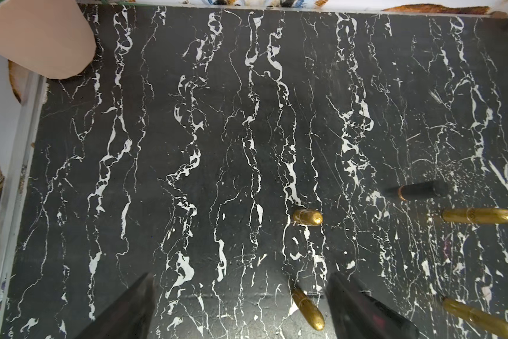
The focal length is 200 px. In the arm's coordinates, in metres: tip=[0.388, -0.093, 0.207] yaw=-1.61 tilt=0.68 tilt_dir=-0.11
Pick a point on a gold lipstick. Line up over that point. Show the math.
Gold lipstick: at (308, 308)
Spot straight below the gripper: (236, 239)
Offset right in the picture ≈ 0.082 m
Offset up in the picture ≈ -0.066 m
Picture right, in the arm's axes = (cos(yaw), sin(yaw)) = (cos(-1.61), sin(-1.61)) = (-0.039, -0.999)
Picture up, in the arm's axes = (-sin(yaw), cos(yaw)) = (0.999, -0.039)
Move = offset right * picture right + offset up * picture up = 0.082 * (-0.039, -0.999) + (-0.066) * (0.999, -0.039) = (-0.069, -0.079) m
Goal = tip + move = (0.388, -0.093) + (-0.069, -0.079) = (0.319, -0.172) m
Distance to move = sqrt((-0.069)^2 + (-0.079)^2) = 0.105 m
Lined up to begin with (within 0.02 m)? 0.105 >= 0.02, so no
